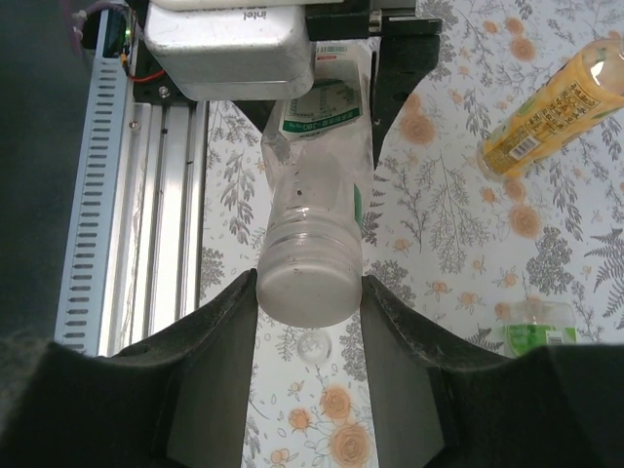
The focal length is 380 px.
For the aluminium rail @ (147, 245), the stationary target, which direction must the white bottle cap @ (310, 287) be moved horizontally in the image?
Left.

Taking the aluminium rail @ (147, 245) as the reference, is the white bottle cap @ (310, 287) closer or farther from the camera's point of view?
Closer.

